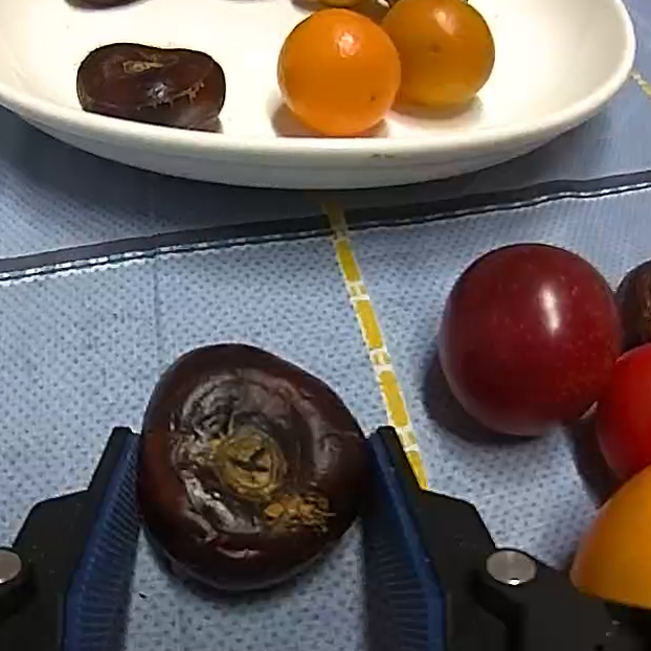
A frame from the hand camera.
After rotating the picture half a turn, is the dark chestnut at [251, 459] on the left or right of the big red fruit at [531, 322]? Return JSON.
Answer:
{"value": "right"}
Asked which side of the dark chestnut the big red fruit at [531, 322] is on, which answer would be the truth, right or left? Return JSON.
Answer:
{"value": "right"}
